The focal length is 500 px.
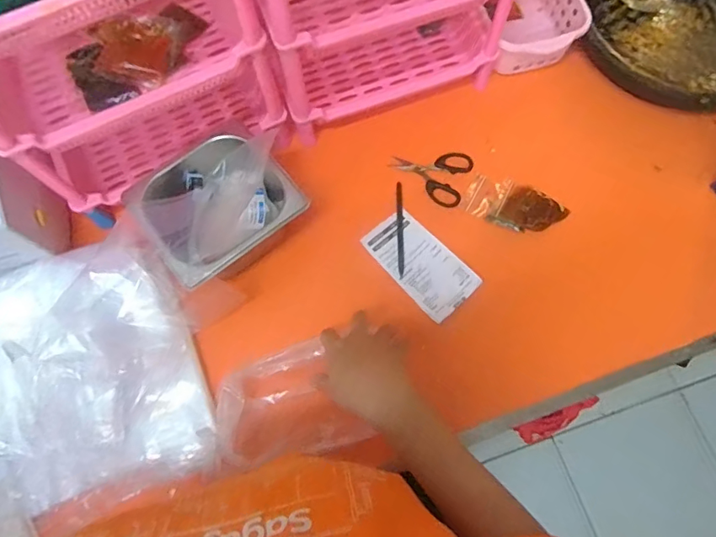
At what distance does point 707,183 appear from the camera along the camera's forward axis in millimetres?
707

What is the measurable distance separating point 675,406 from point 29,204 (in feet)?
5.634

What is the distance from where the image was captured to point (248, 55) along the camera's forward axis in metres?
0.554

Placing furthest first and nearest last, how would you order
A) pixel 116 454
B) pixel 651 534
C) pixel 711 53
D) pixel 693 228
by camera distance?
pixel 651 534 → pixel 711 53 → pixel 693 228 → pixel 116 454

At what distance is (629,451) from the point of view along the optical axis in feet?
5.605

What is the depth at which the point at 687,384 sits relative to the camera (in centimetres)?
147.7

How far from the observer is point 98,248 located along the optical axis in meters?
0.614

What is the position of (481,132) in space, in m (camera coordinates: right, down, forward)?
(0.196, -0.216, 0.791)

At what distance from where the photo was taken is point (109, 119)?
551 mm

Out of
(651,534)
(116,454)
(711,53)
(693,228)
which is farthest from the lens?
(651,534)

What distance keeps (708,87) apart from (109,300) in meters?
0.896

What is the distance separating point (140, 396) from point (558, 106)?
0.739 metres

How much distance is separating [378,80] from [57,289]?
0.524m

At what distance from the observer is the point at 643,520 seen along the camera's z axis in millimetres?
1652

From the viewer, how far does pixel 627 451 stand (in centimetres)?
171.1

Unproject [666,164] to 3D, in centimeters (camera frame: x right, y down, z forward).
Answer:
(45.4, -15.3, 73.5)

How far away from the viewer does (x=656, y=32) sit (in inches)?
31.24

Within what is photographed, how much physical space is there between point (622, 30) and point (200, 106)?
0.682 meters

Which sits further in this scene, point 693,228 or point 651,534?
point 651,534

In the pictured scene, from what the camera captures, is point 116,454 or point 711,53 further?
point 711,53

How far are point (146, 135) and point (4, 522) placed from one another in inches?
20.56

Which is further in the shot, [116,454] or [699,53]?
[699,53]

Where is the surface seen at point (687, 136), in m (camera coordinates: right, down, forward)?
(0.493, -0.197, 0.747)
